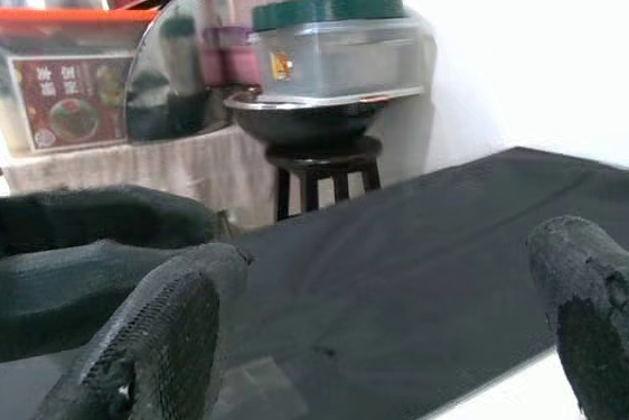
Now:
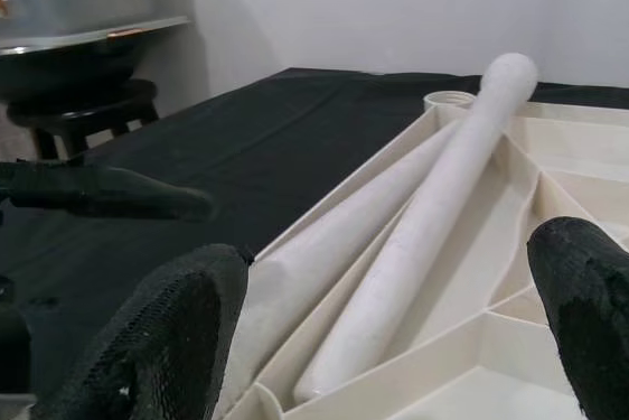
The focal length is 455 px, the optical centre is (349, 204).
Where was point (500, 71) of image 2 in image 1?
out of view
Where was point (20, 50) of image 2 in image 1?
[290, 106]
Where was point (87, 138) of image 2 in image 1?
[319, 182]
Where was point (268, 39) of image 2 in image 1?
[500, 117]
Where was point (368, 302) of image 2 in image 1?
out of view
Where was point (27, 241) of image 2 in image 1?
[304, 284]
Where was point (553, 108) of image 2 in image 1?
out of view
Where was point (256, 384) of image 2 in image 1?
out of view
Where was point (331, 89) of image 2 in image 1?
[568, 178]
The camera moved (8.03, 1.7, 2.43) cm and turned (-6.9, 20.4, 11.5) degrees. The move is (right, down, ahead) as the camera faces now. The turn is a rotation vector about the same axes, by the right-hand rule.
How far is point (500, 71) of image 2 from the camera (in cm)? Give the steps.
Match in image 1: out of view, so can't triangulate
Depth by eye ≈ 42.2 cm
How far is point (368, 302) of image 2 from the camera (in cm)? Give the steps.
Match in image 1: out of view, so can't triangulate
Depth by eye ≈ 20.8 cm
